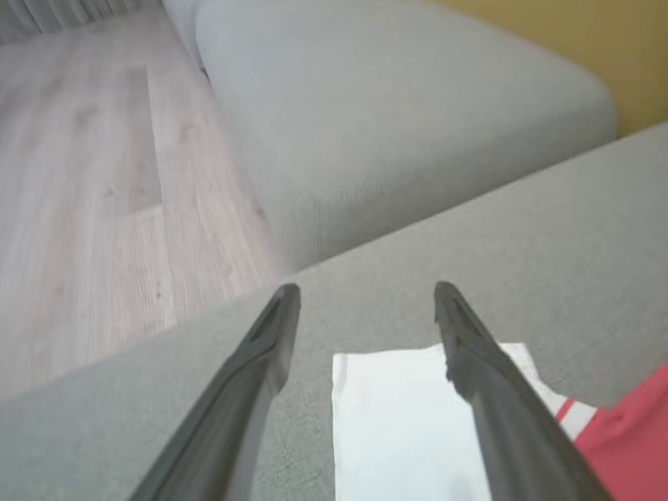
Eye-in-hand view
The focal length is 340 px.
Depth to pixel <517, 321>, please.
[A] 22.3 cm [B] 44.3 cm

[A] 22.3 cm

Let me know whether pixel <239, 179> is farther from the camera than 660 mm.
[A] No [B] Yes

[B] Yes

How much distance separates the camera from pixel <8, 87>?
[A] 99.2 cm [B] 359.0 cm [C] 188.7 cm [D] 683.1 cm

[C] 188.7 cm

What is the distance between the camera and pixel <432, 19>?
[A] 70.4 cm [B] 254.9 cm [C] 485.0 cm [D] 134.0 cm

[A] 70.4 cm

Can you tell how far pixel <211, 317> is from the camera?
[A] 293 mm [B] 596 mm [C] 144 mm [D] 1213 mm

[A] 293 mm

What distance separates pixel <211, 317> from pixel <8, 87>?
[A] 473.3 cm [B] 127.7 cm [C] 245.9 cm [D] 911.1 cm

[C] 245.9 cm

